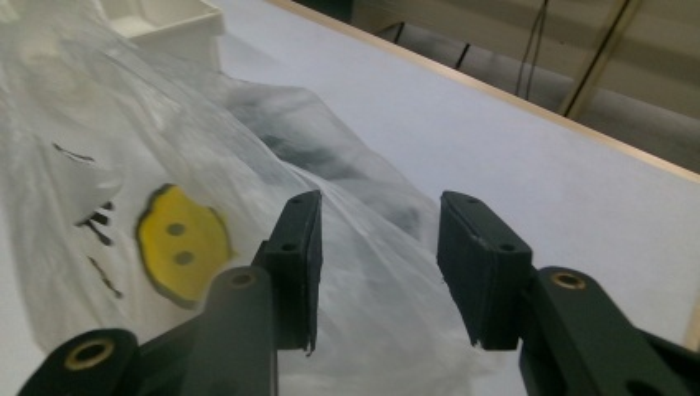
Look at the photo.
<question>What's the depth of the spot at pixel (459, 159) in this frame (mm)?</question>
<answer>345 millimeters</answer>
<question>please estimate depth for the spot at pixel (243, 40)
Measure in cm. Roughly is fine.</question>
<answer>52 centimeters</answer>
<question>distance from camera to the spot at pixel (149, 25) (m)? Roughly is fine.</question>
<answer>0.56 meters</answer>
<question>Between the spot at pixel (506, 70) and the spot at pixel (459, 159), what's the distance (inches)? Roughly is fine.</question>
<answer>64 inches</answer>
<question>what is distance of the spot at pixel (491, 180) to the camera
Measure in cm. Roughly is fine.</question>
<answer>33 centimeters</answer>
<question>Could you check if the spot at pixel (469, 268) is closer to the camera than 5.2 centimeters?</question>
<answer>no</answer>
